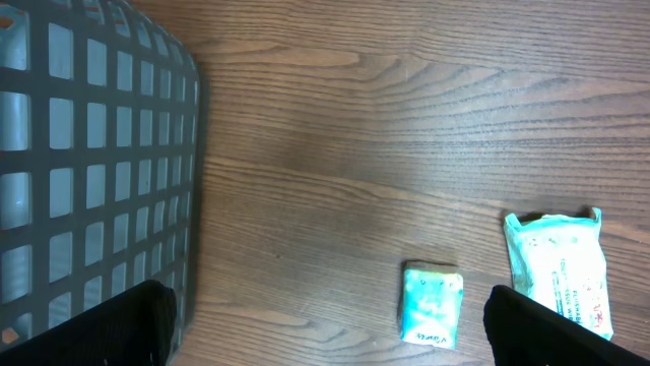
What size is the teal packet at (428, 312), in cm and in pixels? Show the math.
Physical size ≈ 7.6 cm
Endpoints: (425, 344), (435, 264)
Size in the image = √((435 - 425)² + (344 - 264)²) = 81 px
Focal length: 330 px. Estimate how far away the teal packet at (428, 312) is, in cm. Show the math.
Depth = focal length · physical size / size in the image = 330 · 7.6 / 81 = 31.0 cm
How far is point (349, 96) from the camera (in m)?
0.32
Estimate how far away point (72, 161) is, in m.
0.18
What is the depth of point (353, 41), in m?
0.32
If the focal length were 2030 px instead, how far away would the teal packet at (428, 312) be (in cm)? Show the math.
Depth = focal length · physical size / size in the image = 2030 · 7.6 / 81 = 190.5 cm
